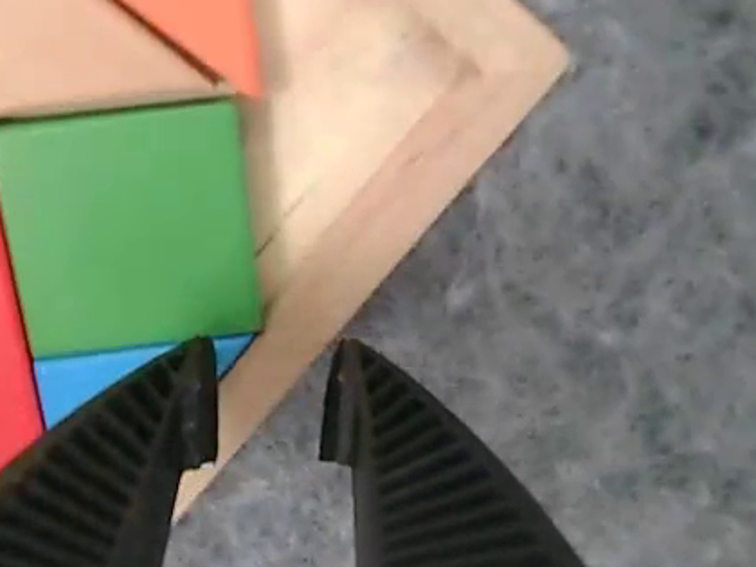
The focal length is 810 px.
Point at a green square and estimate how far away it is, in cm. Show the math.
Location: (123, 202)
Endpoints: (8, 242), (248, 213)
Span in the image = sqrt((248 - 8)**2 + (242 - 213)**2) = 242 px
Physical span ~ 3.5 cm
Distance = focal length * physical span / span in the image = 810 * 3.5 / 242 = 11.7 cm
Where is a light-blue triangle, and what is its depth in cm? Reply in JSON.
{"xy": [74, 380], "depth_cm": 12.6}
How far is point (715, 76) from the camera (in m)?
0.132
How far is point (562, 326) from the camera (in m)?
0.143
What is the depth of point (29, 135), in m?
0.115
